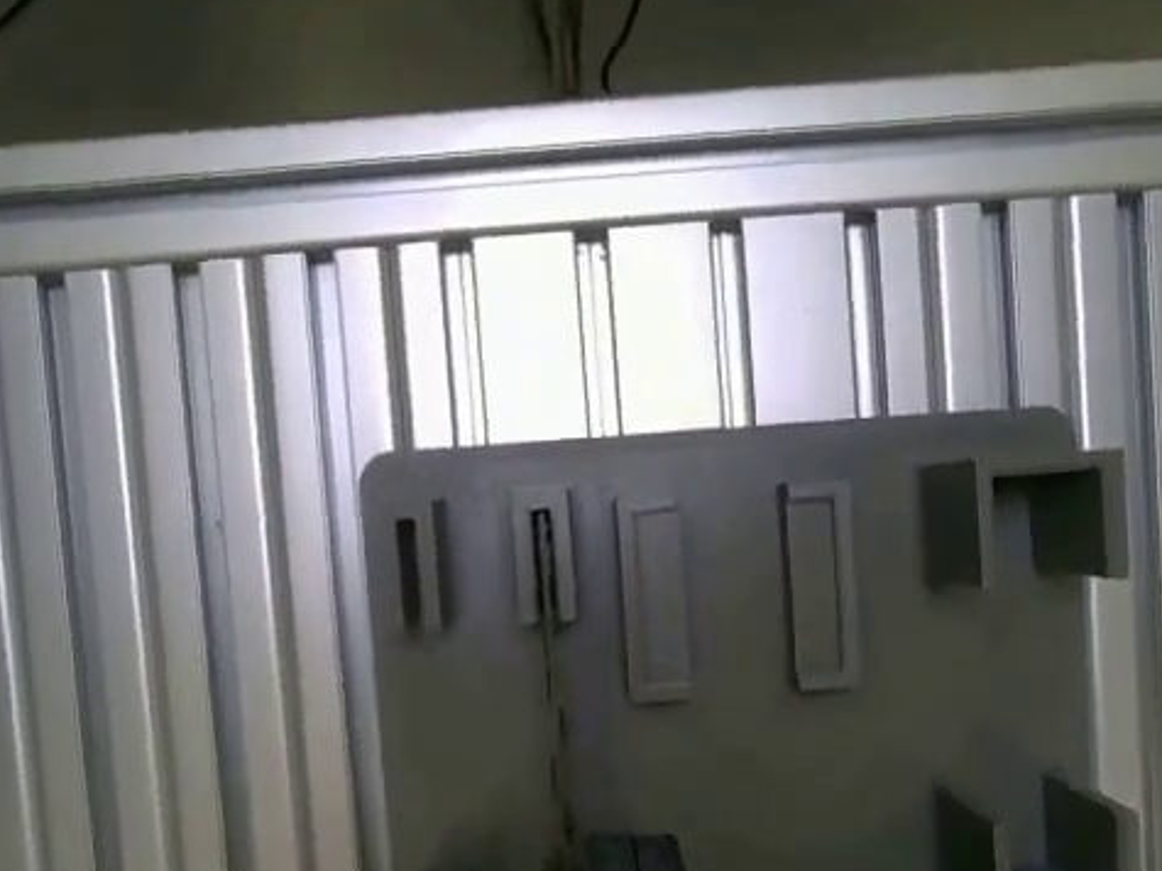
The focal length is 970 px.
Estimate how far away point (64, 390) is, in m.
0.289
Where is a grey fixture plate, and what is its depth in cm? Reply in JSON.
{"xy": [786, 703], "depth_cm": 27.9}
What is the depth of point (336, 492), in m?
0.287
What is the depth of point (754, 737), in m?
0.279
